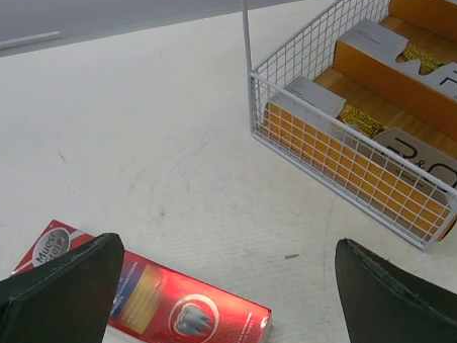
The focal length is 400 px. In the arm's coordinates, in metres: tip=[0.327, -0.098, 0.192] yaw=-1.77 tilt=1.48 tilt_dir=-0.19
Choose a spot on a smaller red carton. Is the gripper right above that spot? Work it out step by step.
Smaller red carton: pixel (214, 332)
Going straight down, the gripper lands at: (246, 342)
Gap right in the image: about -0.022 m
Gap up in the image: about 0.007 m
Image right, in the arm's axes = (cos(yaw), sin(yaw)) = (cos(-1.77), sin(-1.77)) = (-0.198, -0.980)
Image up, in the arm's axes = (-sin(yaw), cos(yaw)) = (0.980, -0.198)
Move = gap right * image right + gap up * image up = -0.022 * (-0.198, -0.980) + 0.007 * (0.980, -0.198) = (0.011, 0.020) m
Target = tip + move = (0.327, -0.098) + (0.011, 0.020) = (0.338, -0.078) m
Distance to move = sqrt(0.011^2 + 0.020^2) = 0.023 m
Lined up (within 0.02 m)? 0.023 >= 0.02, so no
